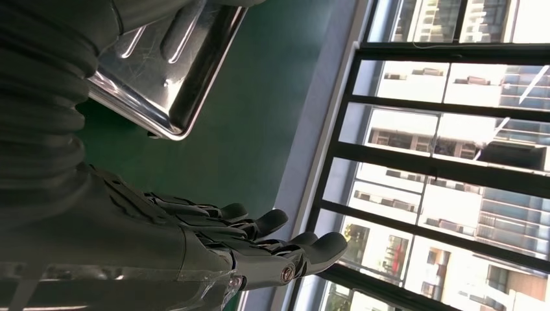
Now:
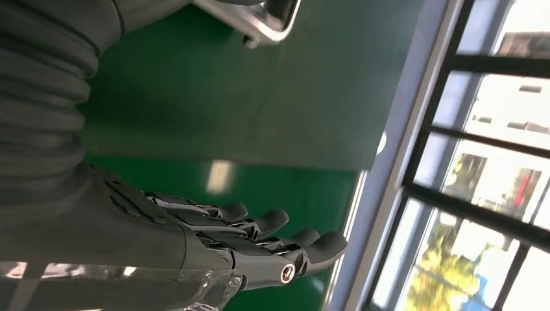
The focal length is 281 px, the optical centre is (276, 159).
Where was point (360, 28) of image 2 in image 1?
[253, 128]
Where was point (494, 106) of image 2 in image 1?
[370, 185]
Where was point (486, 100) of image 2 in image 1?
[363, 180]
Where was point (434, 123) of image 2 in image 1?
[324, 197]
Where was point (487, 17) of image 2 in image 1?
[357, 117]
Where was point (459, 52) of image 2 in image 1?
[340, 140]
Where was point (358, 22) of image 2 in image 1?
[252, 123]
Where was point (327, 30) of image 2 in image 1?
[226, 129]
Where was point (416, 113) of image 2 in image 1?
[311, 190]
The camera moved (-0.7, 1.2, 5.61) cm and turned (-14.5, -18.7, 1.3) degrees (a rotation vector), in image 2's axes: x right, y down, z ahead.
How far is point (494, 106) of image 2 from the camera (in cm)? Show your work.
Match in image 1: (370, 185)
Lens distortion: small
With the camera's turn undone = (370, 185) rotated by (14.5, 18.7, -1.3) degrees = (491, 107)
Parallax in x = 491 - 494 = -3 px, too small to triangulate
Depth ~ 200.8 cm
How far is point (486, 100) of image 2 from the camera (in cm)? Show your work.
Match in image 1: (363, 180)
Lens distortion: small
With the camera's turn undone = (363, 180) rotated by (14.5, 18.7, -1.3) degrees = (482, 101)
Parallax in x = 482 - 486 = -4 px, too small to triangulate
Depth ~ 204.1 cm
